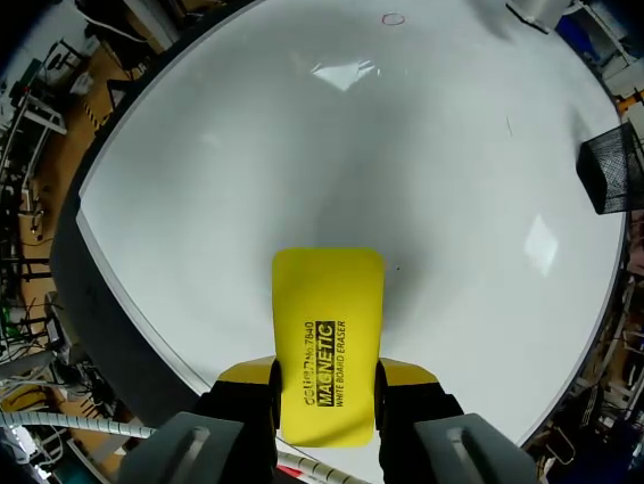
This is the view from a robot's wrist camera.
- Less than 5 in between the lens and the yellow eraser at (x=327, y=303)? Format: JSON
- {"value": true}
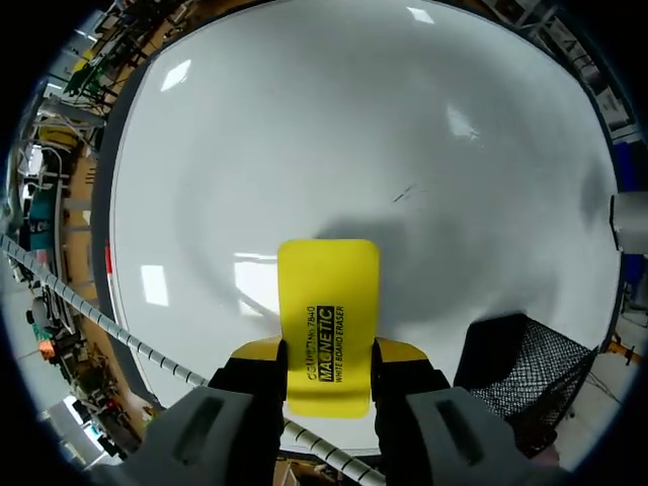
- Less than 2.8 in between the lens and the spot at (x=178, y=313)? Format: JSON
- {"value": false}
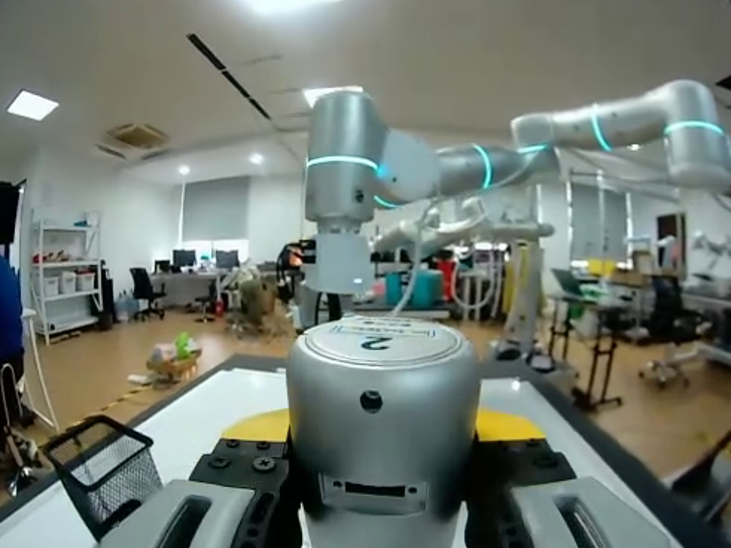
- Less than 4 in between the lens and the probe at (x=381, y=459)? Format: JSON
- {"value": true}
